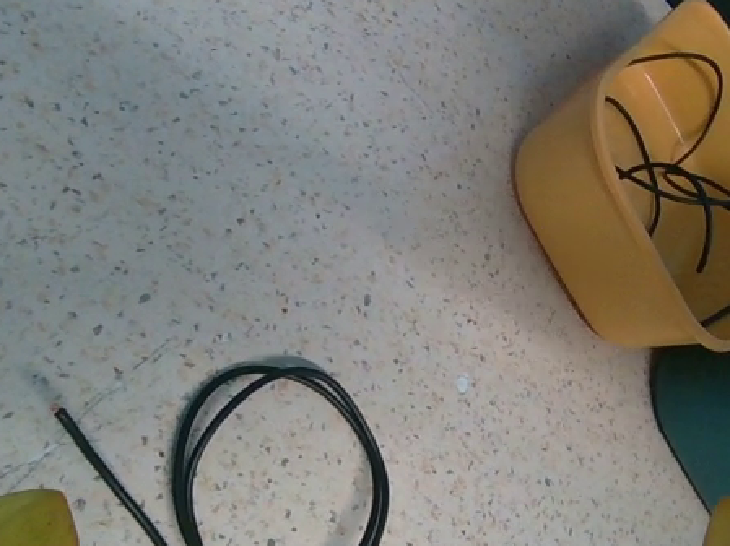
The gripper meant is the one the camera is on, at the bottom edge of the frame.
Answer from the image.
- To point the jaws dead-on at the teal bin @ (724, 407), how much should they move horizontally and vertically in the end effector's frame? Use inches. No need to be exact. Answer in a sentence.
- In the gripper's own frame, pointing the fingers straight at the teal bin @ (724, 407) calls for a shift of 7 in to the right and 5 in down.
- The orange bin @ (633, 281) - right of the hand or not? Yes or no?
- yes
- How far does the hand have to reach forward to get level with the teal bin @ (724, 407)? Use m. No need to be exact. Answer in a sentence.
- Projected onto the approach axis, the distance from the fingertips to the teal bin @ (724, 407) comes to 0.22 m.
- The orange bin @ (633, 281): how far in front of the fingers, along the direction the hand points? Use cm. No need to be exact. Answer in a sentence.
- For the fingertips to be even with the orange bin @ (633, 281), the arm must advance 22 cm.
